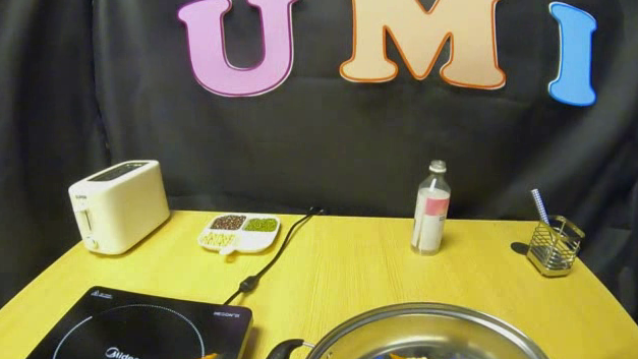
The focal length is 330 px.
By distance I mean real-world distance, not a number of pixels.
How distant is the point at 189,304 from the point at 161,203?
0.413m

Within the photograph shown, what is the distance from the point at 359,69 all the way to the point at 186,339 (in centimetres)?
59.6

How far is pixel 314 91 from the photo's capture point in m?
0.661

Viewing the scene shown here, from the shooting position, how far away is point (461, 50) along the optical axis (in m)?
0.564

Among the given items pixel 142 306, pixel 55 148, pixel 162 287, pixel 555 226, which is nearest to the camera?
pixel 142 306

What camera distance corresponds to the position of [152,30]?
2.246 ft

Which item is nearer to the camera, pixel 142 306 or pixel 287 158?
pixel 142 306

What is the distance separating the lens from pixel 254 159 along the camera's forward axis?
740 mm

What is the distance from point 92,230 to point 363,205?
0.588m

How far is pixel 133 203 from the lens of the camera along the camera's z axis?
59.7cm

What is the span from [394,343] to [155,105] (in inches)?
31.30

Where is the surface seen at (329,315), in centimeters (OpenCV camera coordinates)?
(1.5, 20.8, 40.4)

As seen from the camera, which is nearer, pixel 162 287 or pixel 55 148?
pixel 162 287

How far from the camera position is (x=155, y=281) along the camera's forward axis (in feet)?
1.565

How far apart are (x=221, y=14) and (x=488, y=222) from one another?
2.654ft

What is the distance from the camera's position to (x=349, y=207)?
2.417 feet

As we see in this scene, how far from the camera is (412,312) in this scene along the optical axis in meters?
0.318

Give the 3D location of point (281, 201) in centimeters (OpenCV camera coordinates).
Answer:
(-8.9, 5.9, 76.2)

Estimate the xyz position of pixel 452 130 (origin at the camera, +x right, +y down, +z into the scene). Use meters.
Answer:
(0.275, -0.122, 0.634)

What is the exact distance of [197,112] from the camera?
73.0 cm

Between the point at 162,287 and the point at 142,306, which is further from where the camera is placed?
the point at 162,287

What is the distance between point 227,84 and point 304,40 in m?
0.205

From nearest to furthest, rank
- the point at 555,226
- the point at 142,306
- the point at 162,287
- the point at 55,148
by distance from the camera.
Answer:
1. the point at 142,306
2. the point at 162,287
3. the point at 555,226
4. the point at 55,148
